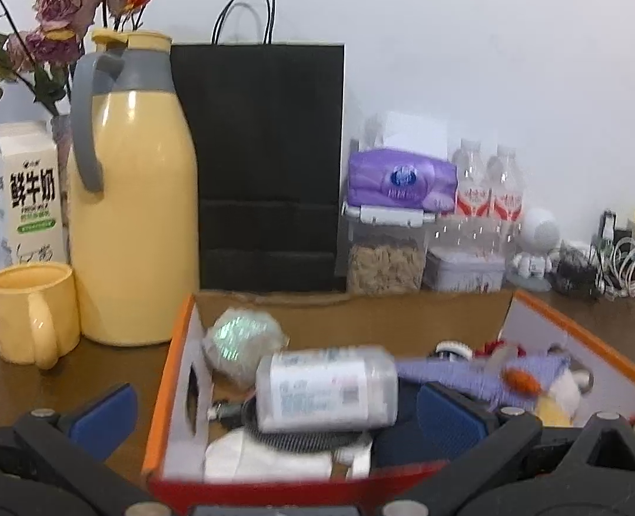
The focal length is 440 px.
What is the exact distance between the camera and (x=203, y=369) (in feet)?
1.074

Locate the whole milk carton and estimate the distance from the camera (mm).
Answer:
[28, 196], 424 mm

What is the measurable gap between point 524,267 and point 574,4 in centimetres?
51.0

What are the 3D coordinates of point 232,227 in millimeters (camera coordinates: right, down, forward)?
(-104, -39, 536)

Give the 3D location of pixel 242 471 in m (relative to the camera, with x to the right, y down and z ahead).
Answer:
(-0.042, 0.126, 0.236)

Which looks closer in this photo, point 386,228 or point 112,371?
point 112,371

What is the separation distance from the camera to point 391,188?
522 mm

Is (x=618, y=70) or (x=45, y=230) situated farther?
(x=618, y=70)

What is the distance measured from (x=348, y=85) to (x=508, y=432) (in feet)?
1.987

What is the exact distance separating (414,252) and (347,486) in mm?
410

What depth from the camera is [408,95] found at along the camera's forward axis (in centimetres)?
62.9

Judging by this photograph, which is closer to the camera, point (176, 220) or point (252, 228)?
point (176, 220)

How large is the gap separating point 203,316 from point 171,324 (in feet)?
0.232

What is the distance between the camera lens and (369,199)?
0.530 metres

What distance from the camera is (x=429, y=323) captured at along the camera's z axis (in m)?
0.414

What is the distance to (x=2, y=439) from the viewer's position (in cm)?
7.1

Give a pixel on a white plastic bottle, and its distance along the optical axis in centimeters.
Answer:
[325,393], 23.8 centimeters

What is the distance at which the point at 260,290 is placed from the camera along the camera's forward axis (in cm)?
55.5

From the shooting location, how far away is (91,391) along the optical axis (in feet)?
1.053

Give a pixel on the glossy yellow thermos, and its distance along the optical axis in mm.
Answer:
[134,214], 376 mm
